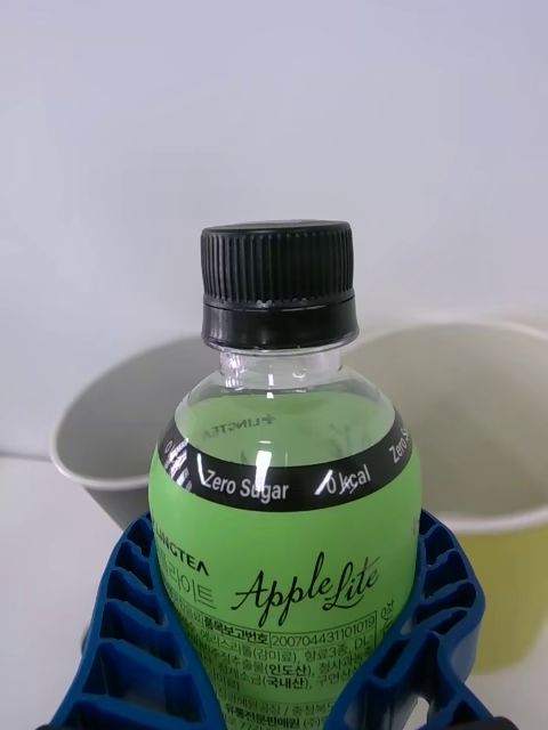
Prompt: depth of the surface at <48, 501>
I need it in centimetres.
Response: 61.2 cm

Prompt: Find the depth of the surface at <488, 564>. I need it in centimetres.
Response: 24.2 cm

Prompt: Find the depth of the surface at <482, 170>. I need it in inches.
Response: 11.9 in

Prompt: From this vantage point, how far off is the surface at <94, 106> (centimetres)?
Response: 36.0 cm

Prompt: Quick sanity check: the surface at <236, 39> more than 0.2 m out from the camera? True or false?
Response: True

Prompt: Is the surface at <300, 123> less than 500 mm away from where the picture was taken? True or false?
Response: True

